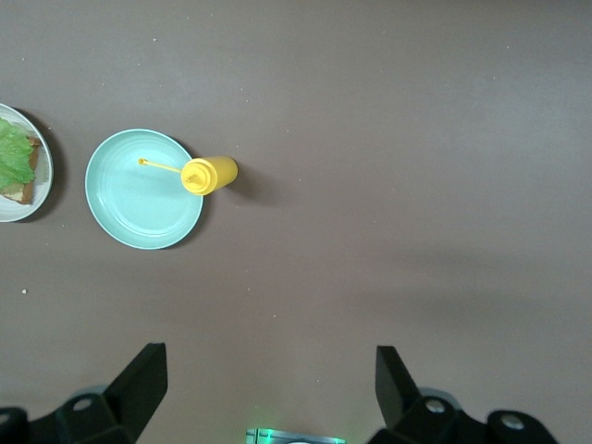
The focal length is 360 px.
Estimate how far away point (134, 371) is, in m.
0.12
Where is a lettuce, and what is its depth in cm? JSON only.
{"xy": [15, 147], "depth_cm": 57.8}
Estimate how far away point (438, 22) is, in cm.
53.0
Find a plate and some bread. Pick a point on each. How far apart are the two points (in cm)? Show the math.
Plate: at (141, 203), depth: about 60.6 cm
Bread: at (19, 193), depth: about 59.6 cm
Gap across the image: about 20.2 cm
Depth gap = 60.6 - 59.6 = 1.0 cm
Total distance = sqrt(gap across the image^2 + depth gap^2) = sqrt(20.2^2 + 1.0^2) = 20.2 cm
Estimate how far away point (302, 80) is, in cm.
55.7
